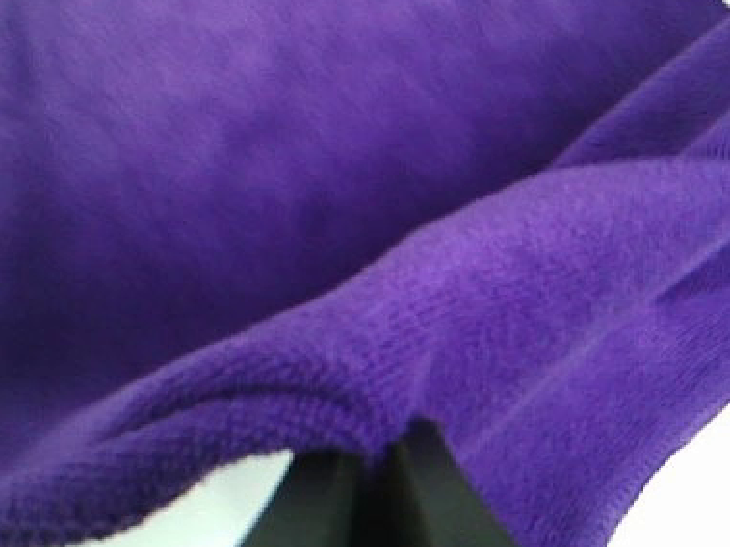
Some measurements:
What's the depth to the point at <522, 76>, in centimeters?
30

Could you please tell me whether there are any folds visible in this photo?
Yes, there are.

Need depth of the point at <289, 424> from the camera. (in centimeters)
11

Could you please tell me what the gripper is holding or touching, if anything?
A purple cloth.

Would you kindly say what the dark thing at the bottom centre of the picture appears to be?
The gripper's dark fingertips.

